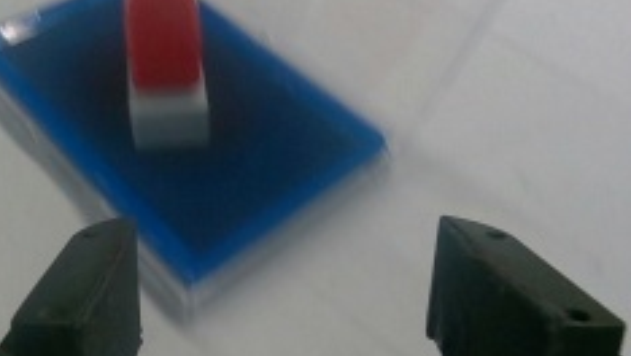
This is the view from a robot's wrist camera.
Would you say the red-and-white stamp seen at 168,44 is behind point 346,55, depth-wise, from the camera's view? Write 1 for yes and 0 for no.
0
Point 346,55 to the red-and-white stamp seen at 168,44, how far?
99 millimetres
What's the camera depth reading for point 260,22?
255 millimetres
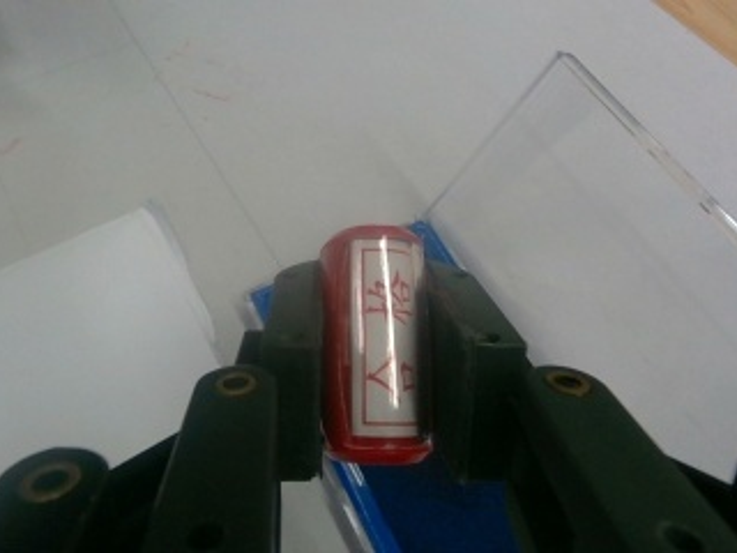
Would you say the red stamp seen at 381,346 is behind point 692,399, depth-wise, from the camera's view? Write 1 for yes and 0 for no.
0
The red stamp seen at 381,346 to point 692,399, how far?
190 millimetres
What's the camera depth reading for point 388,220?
237 millimetres
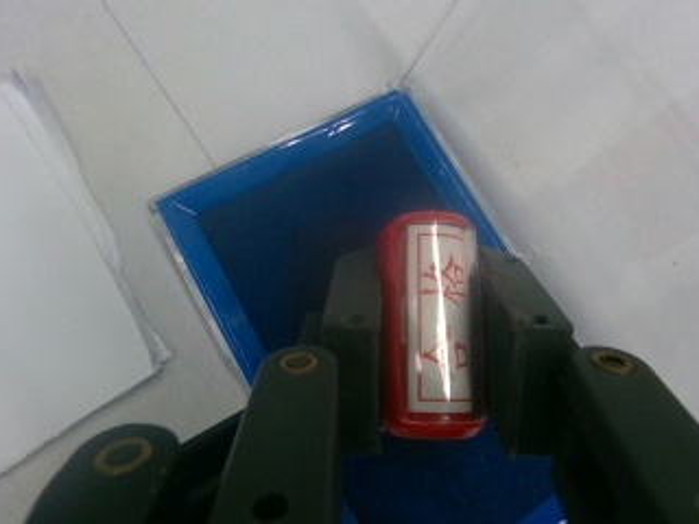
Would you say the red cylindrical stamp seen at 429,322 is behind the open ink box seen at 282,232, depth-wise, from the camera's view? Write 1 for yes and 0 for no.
0
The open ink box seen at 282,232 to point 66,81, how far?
95 millimetres
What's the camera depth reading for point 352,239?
139 millimetres
